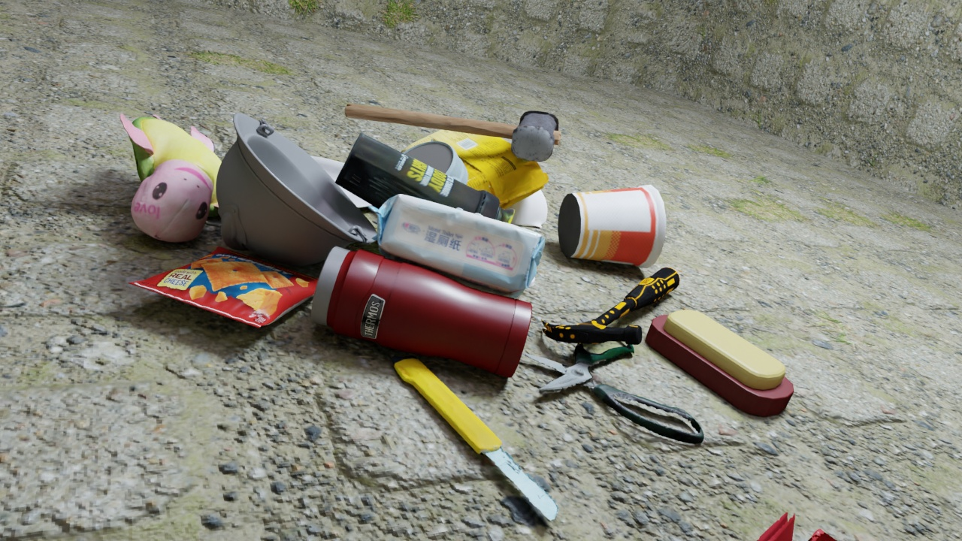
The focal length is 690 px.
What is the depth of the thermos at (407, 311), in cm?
67.8
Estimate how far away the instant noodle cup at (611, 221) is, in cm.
101.3
